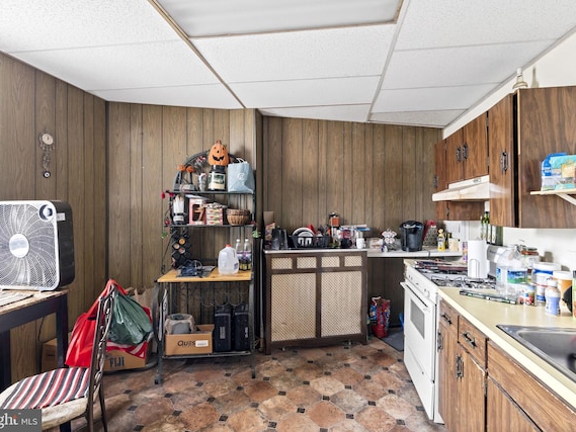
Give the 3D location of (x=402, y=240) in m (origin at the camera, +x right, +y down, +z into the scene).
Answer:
(1.23, 0.26, 3.23)

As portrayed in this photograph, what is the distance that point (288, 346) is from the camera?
2.88 metres

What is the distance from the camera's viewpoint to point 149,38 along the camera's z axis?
1.77m

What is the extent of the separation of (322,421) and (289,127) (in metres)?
2.72

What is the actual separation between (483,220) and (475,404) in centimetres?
163

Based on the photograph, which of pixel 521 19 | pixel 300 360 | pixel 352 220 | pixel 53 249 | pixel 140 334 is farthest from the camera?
pixel 352 220

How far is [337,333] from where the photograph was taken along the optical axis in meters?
2.93

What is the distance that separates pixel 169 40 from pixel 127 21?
0.24 metres

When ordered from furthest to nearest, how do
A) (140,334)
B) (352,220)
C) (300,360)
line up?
(352,220) → (300,360) → (140,334)

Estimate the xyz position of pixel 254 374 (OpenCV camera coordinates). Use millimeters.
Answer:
(-265, 1274, 2437)

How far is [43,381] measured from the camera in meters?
1.61

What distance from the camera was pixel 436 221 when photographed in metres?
3.45

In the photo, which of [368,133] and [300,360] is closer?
[300,360]

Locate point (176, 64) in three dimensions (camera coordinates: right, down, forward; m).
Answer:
(-0.75, -1.03, 2.08)

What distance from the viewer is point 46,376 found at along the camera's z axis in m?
1.65

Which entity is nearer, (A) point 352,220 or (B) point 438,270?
(B) point 438,270

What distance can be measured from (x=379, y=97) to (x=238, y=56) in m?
1.29

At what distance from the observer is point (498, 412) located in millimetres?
1201

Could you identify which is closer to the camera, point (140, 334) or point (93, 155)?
point (140, 334)

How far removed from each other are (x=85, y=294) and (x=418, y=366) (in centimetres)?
278

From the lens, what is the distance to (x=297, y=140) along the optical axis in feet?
11.1

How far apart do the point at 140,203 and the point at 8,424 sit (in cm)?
193

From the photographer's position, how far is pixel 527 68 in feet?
6.44
